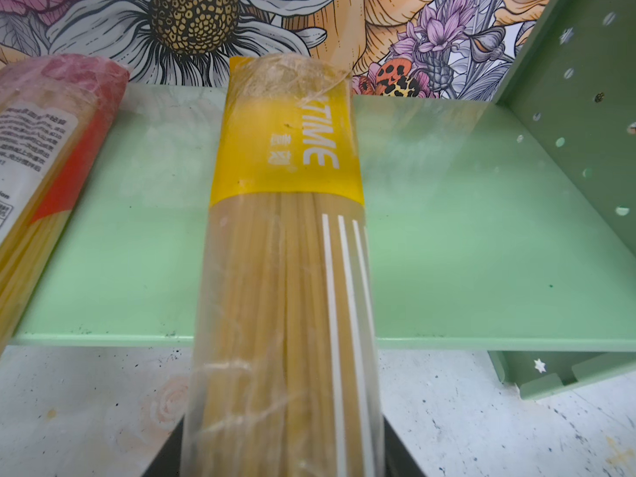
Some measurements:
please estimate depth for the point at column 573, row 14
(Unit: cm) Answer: Depth: 21.5 centimetres.
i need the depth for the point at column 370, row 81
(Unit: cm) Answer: 45.5 centimetres from the camera.
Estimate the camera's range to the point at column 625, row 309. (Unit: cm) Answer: 15.9 centimetres, roughly.
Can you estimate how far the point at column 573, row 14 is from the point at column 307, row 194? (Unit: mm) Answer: Looks like 238 millimetres.
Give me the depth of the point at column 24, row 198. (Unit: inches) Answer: That's 4.4 inches.
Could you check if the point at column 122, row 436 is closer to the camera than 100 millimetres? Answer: No
